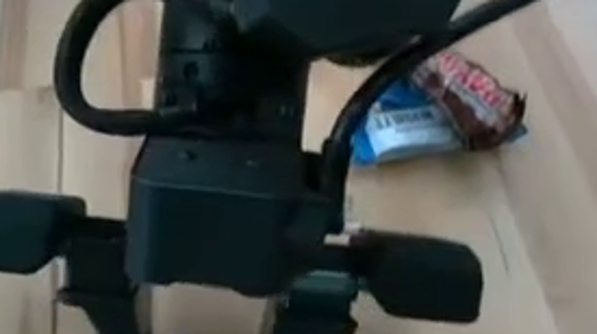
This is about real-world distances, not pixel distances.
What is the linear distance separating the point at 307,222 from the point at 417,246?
0.226 feet

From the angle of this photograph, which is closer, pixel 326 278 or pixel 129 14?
pixel 326 278

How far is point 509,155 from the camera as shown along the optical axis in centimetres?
39.1

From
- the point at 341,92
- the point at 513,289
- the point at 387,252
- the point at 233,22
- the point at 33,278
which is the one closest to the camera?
the point at 233,22

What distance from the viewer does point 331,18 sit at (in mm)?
180

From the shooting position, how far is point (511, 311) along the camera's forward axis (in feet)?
1.082

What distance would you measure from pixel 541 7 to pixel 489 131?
0.148 meters

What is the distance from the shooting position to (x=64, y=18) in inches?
16.88

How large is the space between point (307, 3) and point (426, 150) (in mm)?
211

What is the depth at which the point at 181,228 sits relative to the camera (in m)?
0.198

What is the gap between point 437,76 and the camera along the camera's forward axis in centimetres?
37.8

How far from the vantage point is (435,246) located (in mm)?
259

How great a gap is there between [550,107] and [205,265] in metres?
0.275

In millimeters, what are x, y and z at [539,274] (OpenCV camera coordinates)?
(109, 51, 345)

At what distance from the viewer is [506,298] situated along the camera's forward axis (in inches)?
13.14

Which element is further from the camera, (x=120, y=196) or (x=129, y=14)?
(x=129, y=14)

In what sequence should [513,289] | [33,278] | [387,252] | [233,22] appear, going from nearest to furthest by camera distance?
[233,22] → [387,252] → [33,278] → [513,289]

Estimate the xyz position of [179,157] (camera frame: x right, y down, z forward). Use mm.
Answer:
(-37, -3, 215)

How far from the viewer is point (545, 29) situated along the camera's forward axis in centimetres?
46.1

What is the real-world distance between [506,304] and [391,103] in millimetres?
123

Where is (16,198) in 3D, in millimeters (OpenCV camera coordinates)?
(-103, 11, 245)
